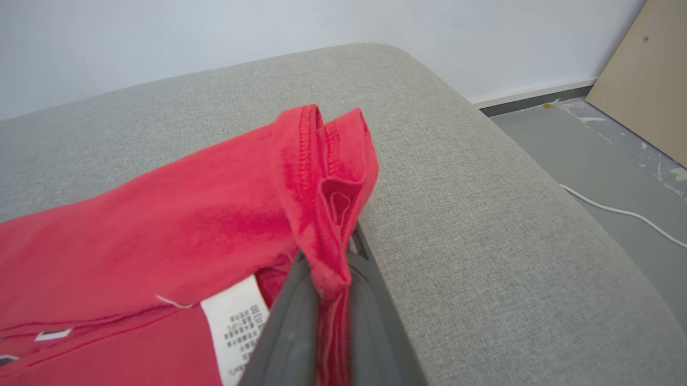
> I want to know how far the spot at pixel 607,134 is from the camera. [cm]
70.4 cm
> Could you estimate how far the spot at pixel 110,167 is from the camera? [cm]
21.9 cm
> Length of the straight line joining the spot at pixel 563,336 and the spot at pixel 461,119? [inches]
7.7 in
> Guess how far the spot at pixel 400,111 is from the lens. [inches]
10.1 in
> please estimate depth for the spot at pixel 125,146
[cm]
23.7 cm
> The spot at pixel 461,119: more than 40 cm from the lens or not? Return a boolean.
false
